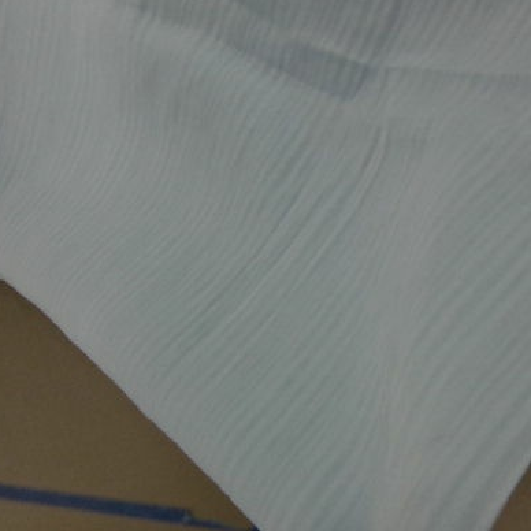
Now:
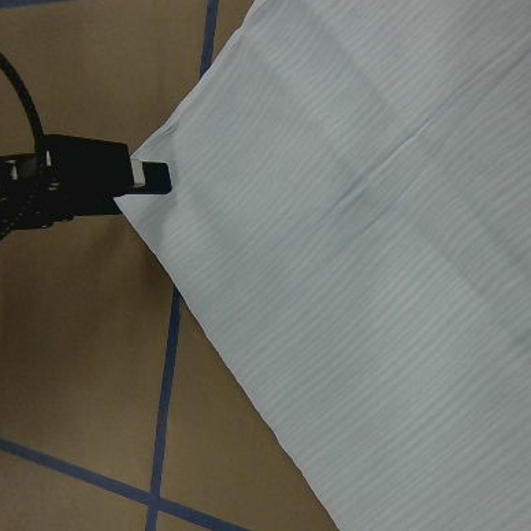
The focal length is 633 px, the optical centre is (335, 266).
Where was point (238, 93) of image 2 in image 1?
out of view
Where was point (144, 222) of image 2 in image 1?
out of view
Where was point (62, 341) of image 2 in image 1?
out of view
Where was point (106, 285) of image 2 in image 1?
out of view
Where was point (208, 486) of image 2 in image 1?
out of view
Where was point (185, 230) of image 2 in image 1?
out of view
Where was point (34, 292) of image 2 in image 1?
out of view
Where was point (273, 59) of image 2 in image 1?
out of view
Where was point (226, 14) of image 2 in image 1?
out of view
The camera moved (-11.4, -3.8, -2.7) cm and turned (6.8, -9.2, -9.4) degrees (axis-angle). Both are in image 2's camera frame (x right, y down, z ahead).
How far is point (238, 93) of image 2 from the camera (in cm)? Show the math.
In image 1: out of view, so can't triangulate
Depth by eye ≈ 44.7 cm
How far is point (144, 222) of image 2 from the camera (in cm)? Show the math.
In image 1: out of view, so can't triangulate
Depth by eye ≈ 48.5 cm
